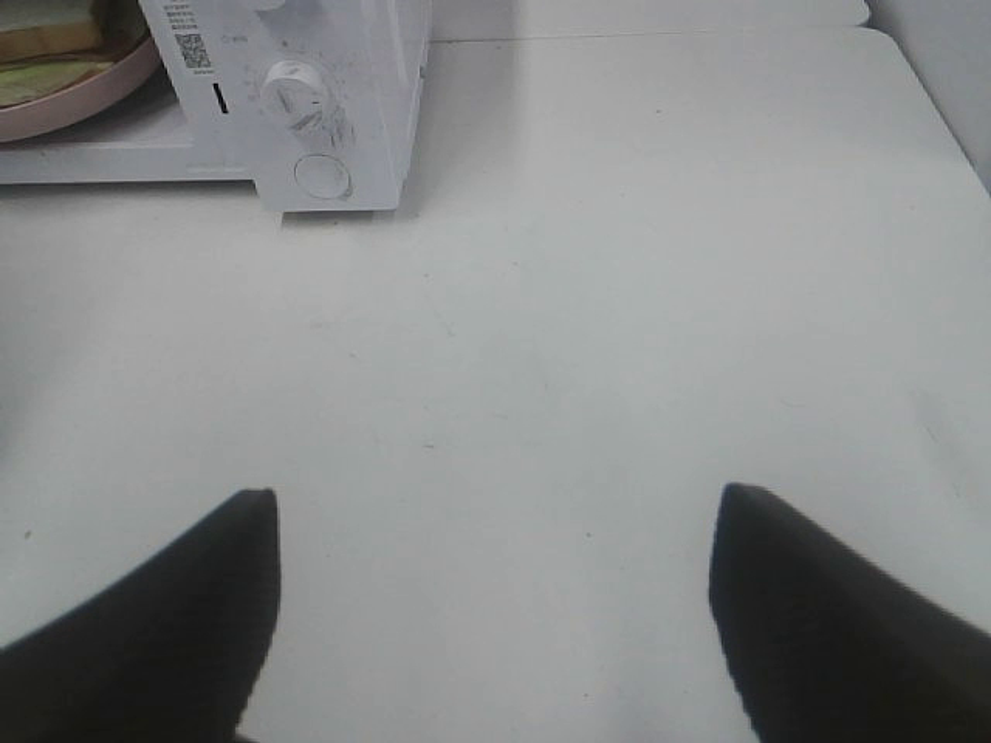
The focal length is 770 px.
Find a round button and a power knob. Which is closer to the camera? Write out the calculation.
Round button: pixel (321, 177), depth ≈ 49.9 cm
Power knob: pixel (294, 89), depth ≈ 43.3 cm
Depths: 43.3 < 49.9
Closer to the camera: power knob
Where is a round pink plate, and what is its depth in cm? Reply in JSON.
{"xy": [47, 115], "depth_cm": 50.1}
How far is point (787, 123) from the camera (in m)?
0.587
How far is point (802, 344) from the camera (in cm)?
45.0
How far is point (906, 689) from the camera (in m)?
0.071
